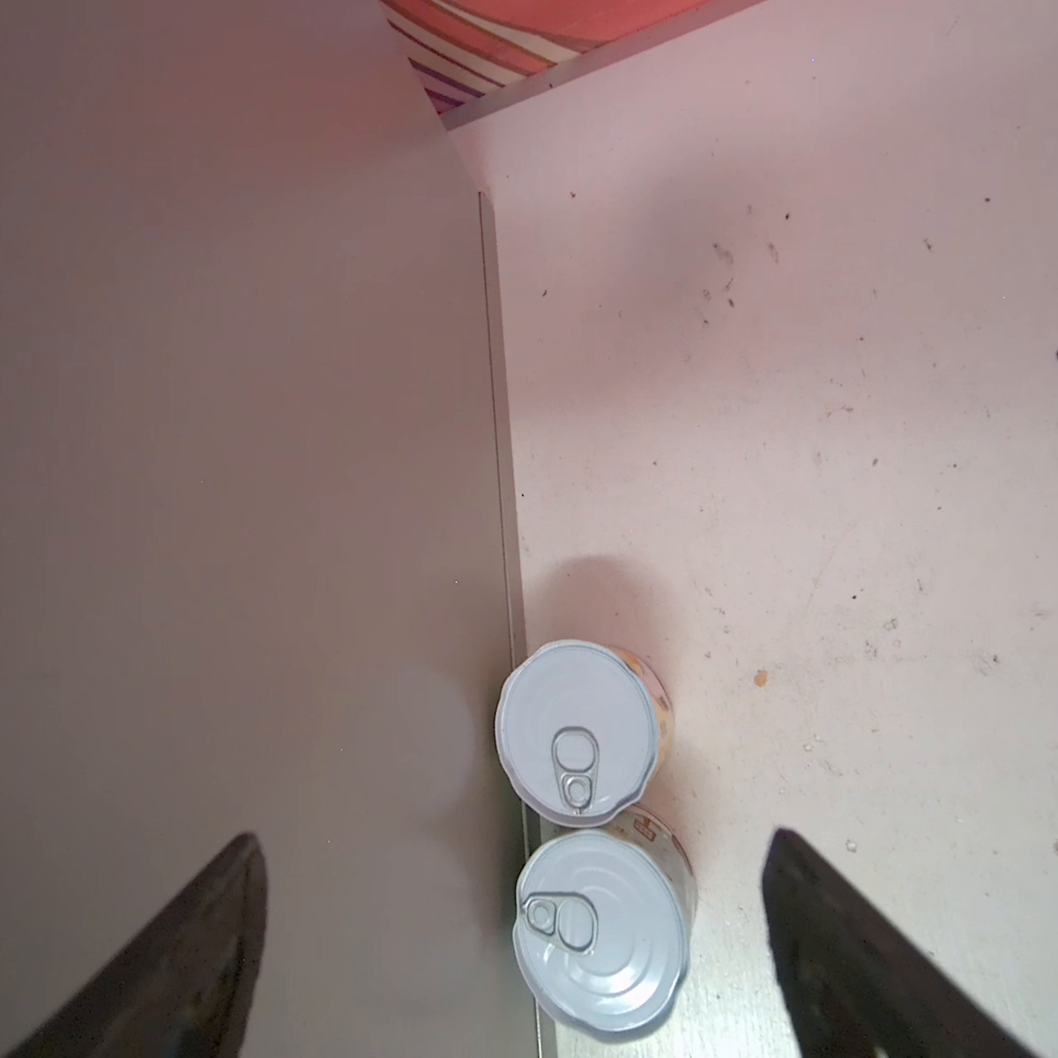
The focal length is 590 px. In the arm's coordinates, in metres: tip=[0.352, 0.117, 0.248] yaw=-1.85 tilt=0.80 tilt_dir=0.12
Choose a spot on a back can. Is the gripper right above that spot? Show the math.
Back can: pixel (577, 728)
Where the gripper would land: (650, 754)
Offset right in the image ≈ -0.032 m
Offset up in the image ≈ 0.010 m
Image right, in the arm's axes = (cos(yaw), sin(yaw)) = (cos(-1.85), sin(-1.85)) = (-0.276, -0.961)
Image up, in the arm's axes = (-sin(yaw), cos(yaw)) = (0.961, -0.276)
Move = offset right × image right + offset up × image up = -0.032 × (-0.276, -0.961) + 0.010 × (0.961, -0.276) = (0.018, 0.028) m
New position = tip + move = (0.352, 0.117) + (0.018, 0.028) = (0.370, 0.145) m
Distance to move = √(0.018² + 0.028²) = 0.033 m
Lined up (within 0.02 m)? 0.033 ≥ 0.02, so no
